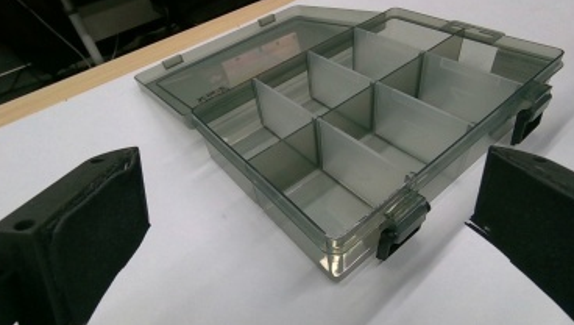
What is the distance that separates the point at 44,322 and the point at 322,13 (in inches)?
15.52

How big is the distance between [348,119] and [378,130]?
3.0 centimetres

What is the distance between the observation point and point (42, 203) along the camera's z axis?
0.064 metres

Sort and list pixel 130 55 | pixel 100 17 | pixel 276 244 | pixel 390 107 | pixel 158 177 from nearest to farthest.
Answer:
1. pixel 276 244
2. pixel 390 107
3. pixel 158 177
4. pixel 130 55
5. pixel 100 17

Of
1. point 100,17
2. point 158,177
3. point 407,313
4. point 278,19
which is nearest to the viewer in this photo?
point 407,313

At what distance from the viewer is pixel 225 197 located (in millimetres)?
211

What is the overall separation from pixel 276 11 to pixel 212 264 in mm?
343

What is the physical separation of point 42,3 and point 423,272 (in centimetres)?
190.7

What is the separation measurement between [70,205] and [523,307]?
0.174 meters

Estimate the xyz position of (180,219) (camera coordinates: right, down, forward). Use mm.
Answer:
(-64, 34, 204)

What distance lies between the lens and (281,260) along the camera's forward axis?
0.177 meters

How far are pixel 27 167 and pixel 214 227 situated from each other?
170 mm

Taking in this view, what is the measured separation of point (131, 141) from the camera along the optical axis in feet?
0.867

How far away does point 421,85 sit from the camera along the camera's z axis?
0.238 m

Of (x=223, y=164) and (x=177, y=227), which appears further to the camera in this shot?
(x=223, y=164)

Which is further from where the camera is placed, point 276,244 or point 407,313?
point 276,244

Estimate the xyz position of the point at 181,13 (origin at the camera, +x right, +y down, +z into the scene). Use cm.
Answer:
(-34.4, -48.7, 109.6)

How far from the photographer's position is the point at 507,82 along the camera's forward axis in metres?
0.193

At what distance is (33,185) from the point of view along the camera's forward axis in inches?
9.52

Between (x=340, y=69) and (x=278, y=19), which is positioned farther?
(x=278, y=19)

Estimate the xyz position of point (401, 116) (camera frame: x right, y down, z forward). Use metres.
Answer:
(0.070, -0.028, 0.205)

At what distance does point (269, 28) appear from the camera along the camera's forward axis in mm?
365

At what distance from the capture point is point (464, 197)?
190mm
